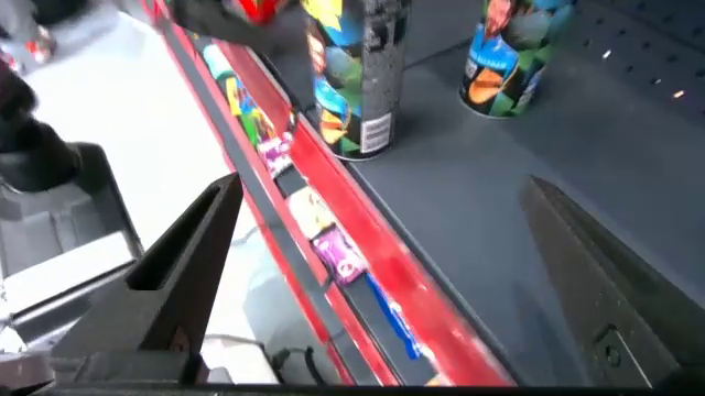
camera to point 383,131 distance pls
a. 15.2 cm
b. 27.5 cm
b. 27.5 cm
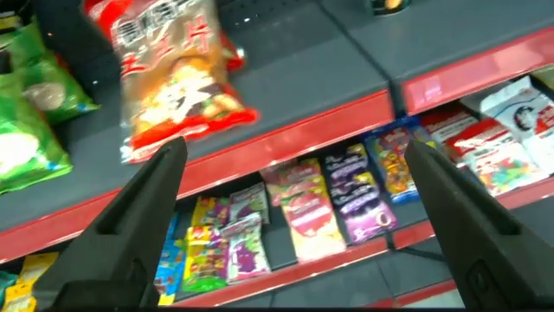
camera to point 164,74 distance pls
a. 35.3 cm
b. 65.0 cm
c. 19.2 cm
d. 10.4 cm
a. 35.3 cm
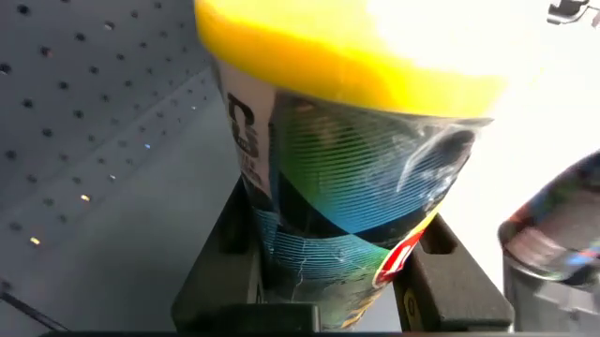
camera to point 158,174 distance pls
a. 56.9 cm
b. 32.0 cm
b. 32.0 cm
